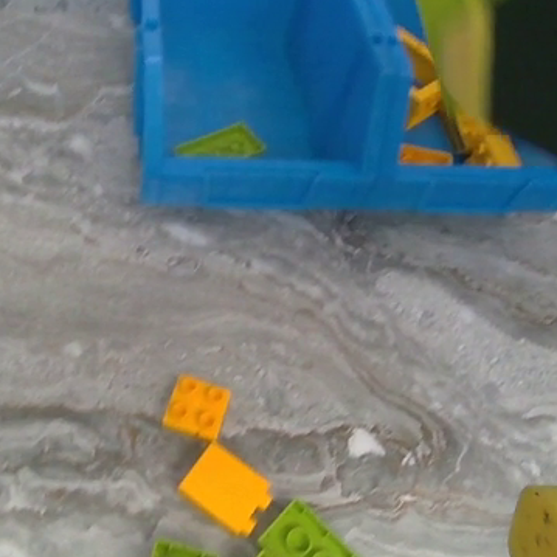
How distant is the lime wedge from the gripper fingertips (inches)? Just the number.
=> 15.2
